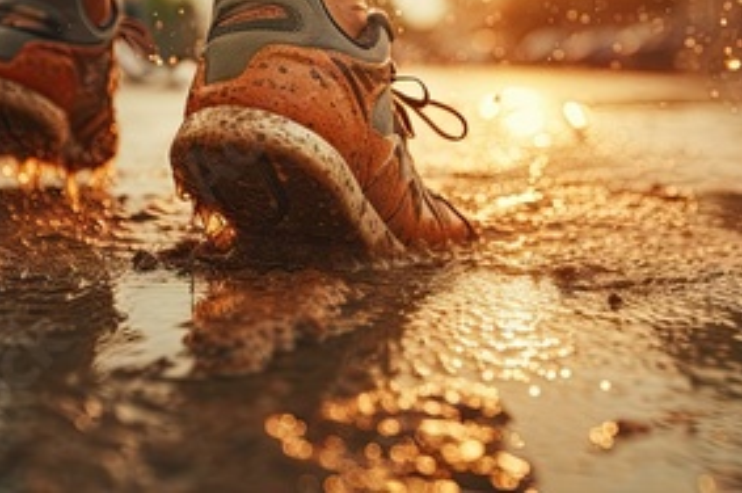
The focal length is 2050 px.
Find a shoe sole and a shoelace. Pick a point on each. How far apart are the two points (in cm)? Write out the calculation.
Shoe sole: at (276, 182), depth ≈ 100.1 cm
Shoelace: at (420, 108), depth ≈ 120.9 cm
Gap in the image plane ≈ 8.1 cm
Depth gap = 120.9 − 100.1 = 20.8 cm
Distance = √(gap in the image plane² + depth gap²) = √(8.1² + 20.8²) = 22.3 cm
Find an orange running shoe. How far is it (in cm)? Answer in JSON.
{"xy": [305, 119], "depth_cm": 100.3}
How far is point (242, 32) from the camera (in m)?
1.041
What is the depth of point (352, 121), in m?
1.027
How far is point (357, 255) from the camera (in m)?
1.025
